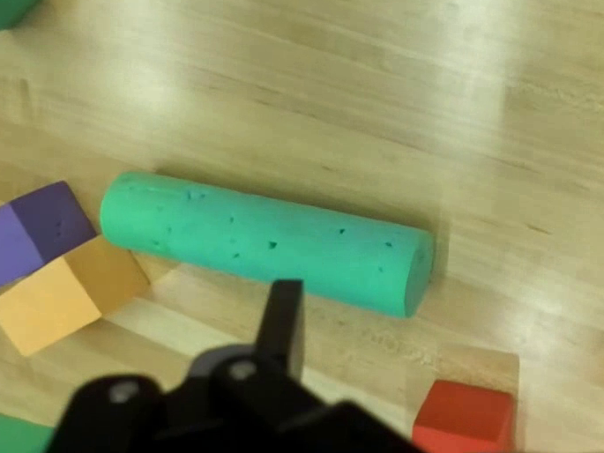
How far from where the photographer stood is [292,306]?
0.464ft

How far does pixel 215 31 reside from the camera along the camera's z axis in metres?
0.300

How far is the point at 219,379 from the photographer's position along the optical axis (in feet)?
0.368

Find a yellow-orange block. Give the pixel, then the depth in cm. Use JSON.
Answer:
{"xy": [69, 298], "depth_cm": 34.9}

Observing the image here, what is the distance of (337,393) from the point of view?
33.6 cm

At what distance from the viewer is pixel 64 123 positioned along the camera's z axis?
0.362 meters

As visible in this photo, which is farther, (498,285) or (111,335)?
(111,335)

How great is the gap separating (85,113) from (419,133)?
7.25 inches

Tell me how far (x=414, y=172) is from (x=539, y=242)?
0.196 feet

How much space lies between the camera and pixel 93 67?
0.340 m

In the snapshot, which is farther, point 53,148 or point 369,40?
point 53,148

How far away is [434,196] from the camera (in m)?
0.275

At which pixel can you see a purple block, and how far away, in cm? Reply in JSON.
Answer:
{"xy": [15, 239], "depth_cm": 35.0}

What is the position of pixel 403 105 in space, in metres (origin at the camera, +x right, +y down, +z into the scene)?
(0.043, -0.051, 0.268)

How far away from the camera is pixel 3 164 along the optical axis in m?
0.396

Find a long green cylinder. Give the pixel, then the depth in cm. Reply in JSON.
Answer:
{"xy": [266, 243], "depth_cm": 28.0}

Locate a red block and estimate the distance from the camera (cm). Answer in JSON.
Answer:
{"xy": [464, 421], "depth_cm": 27.3}

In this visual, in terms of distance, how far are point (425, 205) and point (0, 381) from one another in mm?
345

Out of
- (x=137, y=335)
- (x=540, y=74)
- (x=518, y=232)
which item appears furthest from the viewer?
(x=137, y=335)

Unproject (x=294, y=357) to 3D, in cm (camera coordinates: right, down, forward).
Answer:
(-0.1, 2.6, 12.9)

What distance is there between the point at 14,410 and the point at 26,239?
7.38 inches
